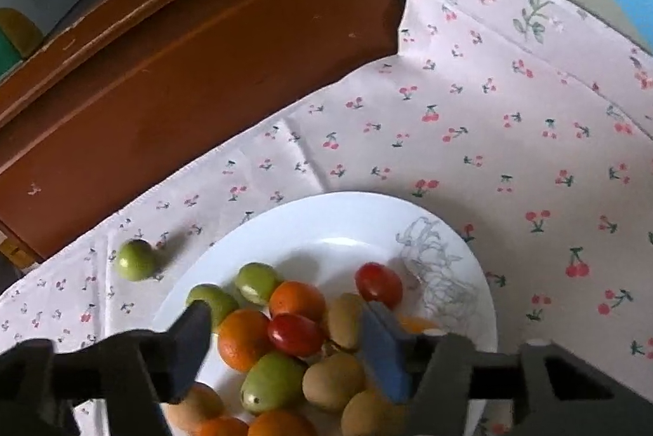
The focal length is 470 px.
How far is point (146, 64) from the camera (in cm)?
34.9
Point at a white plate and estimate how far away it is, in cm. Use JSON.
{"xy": [316, 239], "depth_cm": 28.2}
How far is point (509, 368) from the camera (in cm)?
8.0
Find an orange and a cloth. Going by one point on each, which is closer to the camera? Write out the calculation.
Orange: at (243, 342), depth ≈ 22.7 cm
Cloth: at (514, 115), depth ≈ 27.3 cm
Depths: 22.7 < 27.3
Answer: orange
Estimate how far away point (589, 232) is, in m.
0.205
